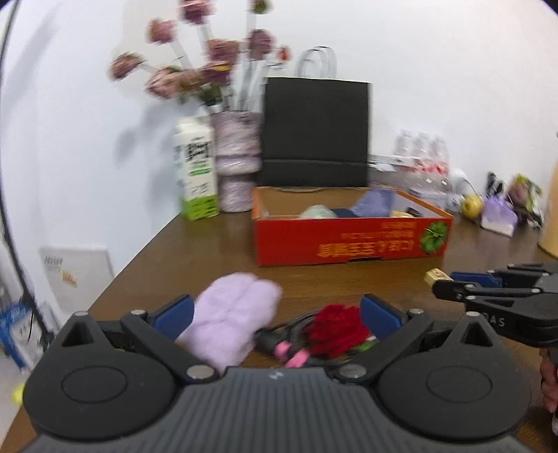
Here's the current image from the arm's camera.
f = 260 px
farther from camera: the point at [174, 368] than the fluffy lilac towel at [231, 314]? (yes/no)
no
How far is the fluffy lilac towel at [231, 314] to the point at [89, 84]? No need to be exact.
898 millimetres or so.
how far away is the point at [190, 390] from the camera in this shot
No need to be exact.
I'd say 51 millimetres.
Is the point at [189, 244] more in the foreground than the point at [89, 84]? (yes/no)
yes
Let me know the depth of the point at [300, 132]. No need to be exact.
Estimated at 576 millimetres.
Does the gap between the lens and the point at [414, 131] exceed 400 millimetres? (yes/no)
yes
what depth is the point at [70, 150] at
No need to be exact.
I'd say 661 millimetres.
